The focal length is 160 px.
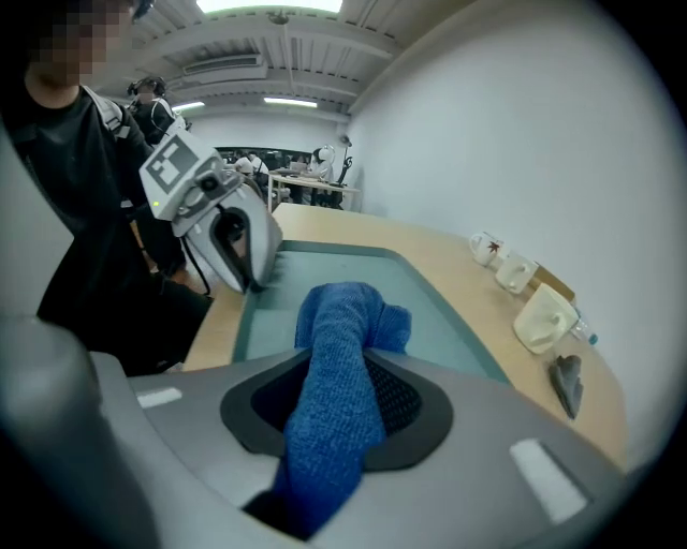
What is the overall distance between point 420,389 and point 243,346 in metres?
0.13

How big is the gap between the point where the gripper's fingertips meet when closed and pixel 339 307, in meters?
0.03

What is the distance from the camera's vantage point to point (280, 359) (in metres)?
0.08

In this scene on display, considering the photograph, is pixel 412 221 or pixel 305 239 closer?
pixel 305 239

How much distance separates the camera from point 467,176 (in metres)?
0.81

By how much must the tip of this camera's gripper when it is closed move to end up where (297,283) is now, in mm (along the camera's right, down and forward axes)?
(-47, -35, 89)

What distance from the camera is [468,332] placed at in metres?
0.16

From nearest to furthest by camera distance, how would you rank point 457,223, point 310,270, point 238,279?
point 238,279, point 310,270, point 457,223

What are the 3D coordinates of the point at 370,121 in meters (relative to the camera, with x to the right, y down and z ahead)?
(0.501, -2.516, 2.173)

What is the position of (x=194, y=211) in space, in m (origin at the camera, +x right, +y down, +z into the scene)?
(-0.162, -0.063, 0.137)

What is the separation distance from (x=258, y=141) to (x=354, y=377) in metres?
5.20

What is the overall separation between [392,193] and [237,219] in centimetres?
184.0

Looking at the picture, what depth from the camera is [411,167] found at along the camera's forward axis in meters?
1.35

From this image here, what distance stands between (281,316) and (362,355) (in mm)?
91

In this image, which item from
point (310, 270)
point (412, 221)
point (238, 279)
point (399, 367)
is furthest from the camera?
point (412, 221)

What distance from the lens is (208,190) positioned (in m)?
0.13

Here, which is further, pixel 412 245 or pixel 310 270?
pixel 412 245

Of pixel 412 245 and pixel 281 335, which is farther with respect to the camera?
pixel 412 245

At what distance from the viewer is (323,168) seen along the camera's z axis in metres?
1.89

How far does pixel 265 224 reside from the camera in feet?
0.51

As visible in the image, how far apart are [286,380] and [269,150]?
496.8cm

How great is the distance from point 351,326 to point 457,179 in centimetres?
128.5

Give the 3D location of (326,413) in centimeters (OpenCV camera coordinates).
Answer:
(-0.6, 5.6, 5.0)

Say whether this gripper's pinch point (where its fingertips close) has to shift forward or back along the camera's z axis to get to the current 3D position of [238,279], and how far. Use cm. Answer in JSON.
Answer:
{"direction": "forward", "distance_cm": 4.1}

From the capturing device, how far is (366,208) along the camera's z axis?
7.533 feet

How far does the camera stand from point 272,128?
3259 millimetres

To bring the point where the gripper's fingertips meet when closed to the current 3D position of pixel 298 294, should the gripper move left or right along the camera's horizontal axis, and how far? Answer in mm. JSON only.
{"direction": "left", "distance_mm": 42}
